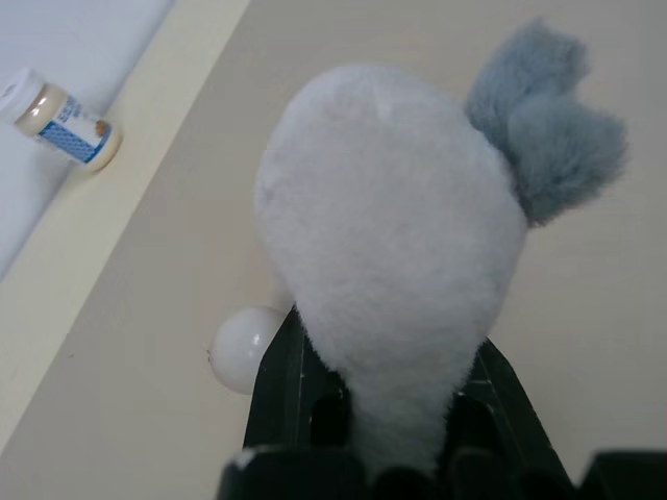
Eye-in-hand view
Input: Compare the depth of the pale grey plush toy located at (391,251) and the surface at (205,84). Which is farther?
Output: The surface at (205,84)
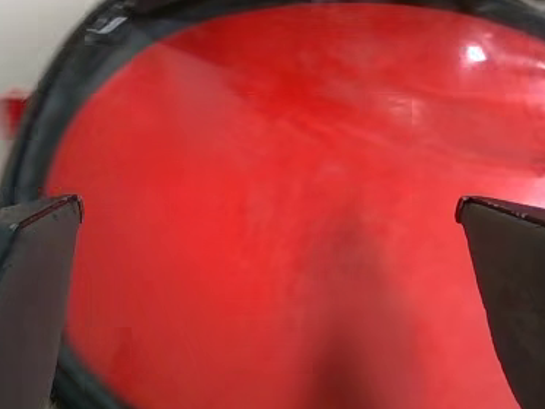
Input: Compare the depth of the table tennis paddle located at (314,238) and the surface at (370,126). Which is farther?
Output: The surface at (370,126)
